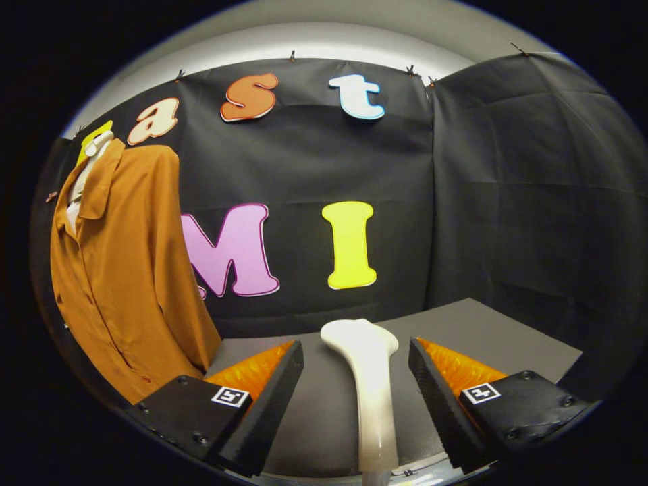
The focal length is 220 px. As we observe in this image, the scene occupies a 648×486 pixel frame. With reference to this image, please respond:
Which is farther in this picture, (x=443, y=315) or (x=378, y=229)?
(x=378, y=229)

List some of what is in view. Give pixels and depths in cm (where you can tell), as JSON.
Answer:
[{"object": "grey bench", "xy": [493, 330], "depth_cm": 24.7}, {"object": "rust-brown shirt", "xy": [127, 269]}, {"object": "white garment steamer", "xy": [370, 379], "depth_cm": 17.8}]

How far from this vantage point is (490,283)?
62.5cm

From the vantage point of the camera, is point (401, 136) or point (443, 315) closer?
point (443, 315)

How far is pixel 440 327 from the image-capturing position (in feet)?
0.976

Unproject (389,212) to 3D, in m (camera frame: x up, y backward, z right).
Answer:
(0.129, -0.764, 0.232)

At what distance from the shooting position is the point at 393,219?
77.2 centimetres

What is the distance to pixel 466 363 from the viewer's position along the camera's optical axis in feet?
0.286

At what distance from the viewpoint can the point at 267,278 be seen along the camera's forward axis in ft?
2.298

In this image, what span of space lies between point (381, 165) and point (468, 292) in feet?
2.165

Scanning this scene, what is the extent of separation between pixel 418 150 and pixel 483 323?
761mm

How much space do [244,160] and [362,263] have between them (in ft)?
1.864

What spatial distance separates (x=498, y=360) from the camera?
0.180 m

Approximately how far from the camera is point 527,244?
1.586 ft

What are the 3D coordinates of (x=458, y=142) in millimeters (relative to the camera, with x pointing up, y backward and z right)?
(484, -685, 523)

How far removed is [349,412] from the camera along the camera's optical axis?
0.553 feet

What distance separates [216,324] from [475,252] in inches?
39.41

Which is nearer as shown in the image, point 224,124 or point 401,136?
point 224,124
